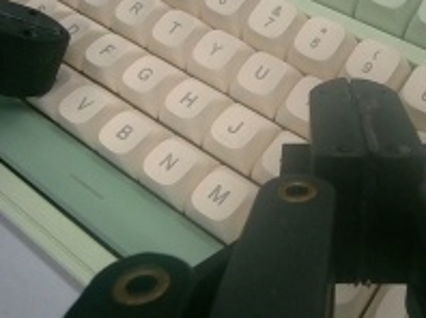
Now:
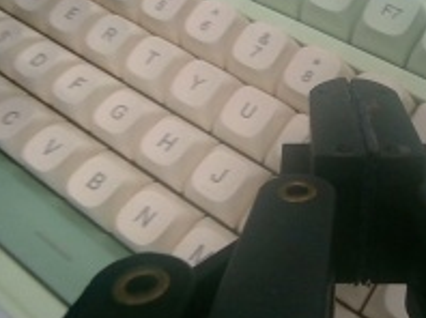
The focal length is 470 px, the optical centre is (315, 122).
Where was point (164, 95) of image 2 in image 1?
[185, 60]
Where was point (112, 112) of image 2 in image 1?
[139, 74]
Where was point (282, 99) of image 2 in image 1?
[292, 64]
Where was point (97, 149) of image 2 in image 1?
[124, 106]
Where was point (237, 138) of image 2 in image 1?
[251, 96]
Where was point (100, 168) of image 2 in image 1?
[127, 121]
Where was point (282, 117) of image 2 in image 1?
[291, 78]
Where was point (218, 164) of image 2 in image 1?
[234, 118]
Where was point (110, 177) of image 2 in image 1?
[137, 129]
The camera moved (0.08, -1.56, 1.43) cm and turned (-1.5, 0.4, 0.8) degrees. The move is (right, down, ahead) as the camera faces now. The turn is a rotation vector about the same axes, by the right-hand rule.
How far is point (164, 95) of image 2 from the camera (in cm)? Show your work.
Match in image 1: (185, 60)
Lens distortion: small
Corrected for the turn = (185, 60) rotated by (1.5, -0.4, -0.8) degrees = (180, 49)
Disparity in y = 49 - 95 = -46 px
Pixels from centre = 49 - 122 = -73 px
Depth = (focal length * move down - pixels from centre * move ahead) / disparity = (470 * (-1.56) - (-73) * 1.43) / (-46) = (-733.2 - (-104.39)) / (-46) = -628.81 / (-46) = 13.7 cm
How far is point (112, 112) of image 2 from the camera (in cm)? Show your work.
Match in image 1: (139, 74)
Lens distortion: small
Corrected for the turn = (139, 74) rotated by (1.5, -0.4, -0.8) degrees = (134, 64)
Disparity in y = 64 - 112 = -48 px
Pixels from centre = 64 - 122 = -58 px
Depth = (focal length * move down - pixels from centre * move ahead) / disparity = (470 * (-1.56) - (-58) * 1.43) / (-48) = (-733.2 - (-82.94)) / (-48) = -650.26 / (-48) = 13.5 cm
